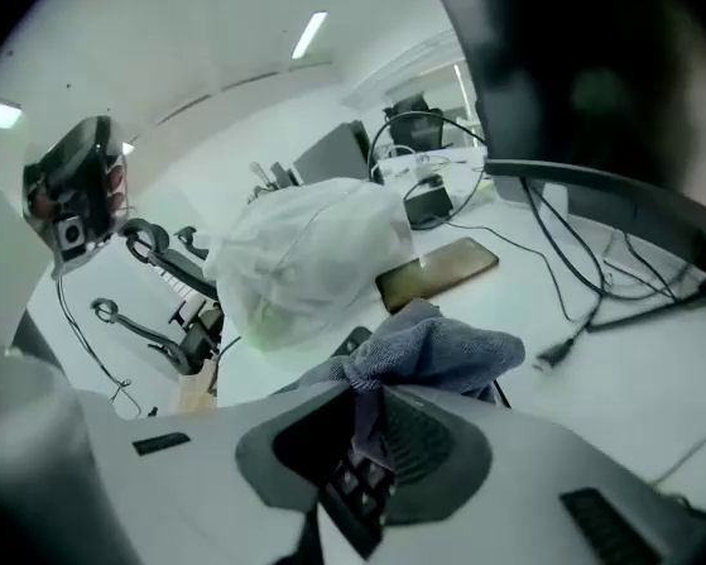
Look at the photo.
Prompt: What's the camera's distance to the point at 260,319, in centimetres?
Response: 25.5 centimetres.

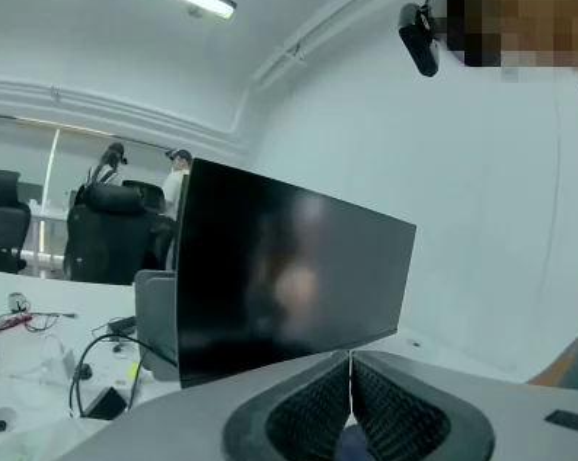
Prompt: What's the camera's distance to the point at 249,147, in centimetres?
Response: 301.2 centimetres.

